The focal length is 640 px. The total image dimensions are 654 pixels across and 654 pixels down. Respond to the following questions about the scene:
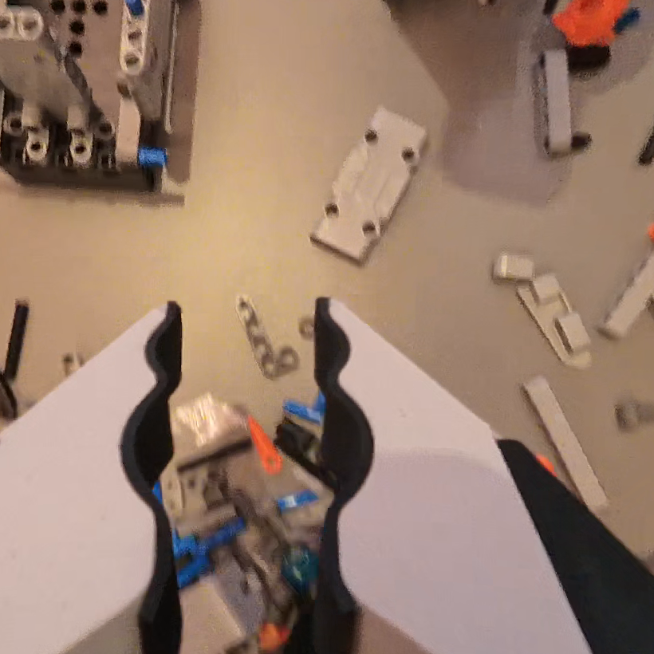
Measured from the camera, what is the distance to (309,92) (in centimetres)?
26.5

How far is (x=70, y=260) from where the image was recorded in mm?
251

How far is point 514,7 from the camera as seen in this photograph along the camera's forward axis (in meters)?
0.275

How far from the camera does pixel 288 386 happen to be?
0.825 feet
